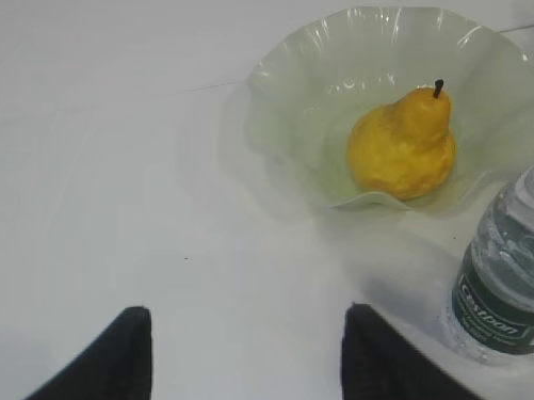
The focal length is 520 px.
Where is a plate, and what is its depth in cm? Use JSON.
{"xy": [491, 62], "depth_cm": 41.5}
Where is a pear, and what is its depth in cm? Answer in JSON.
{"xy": [404, 145], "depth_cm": 34.9}
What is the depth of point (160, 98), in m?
0.503
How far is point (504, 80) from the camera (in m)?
0.405
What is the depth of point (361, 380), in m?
0.104
